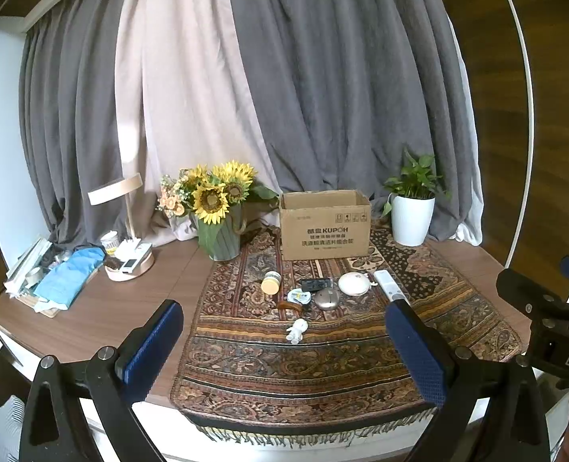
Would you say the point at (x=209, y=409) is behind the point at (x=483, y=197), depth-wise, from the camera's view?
No
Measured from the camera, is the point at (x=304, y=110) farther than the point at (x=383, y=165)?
No
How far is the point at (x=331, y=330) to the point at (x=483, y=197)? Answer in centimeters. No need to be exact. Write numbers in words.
Sixty-two centimetres
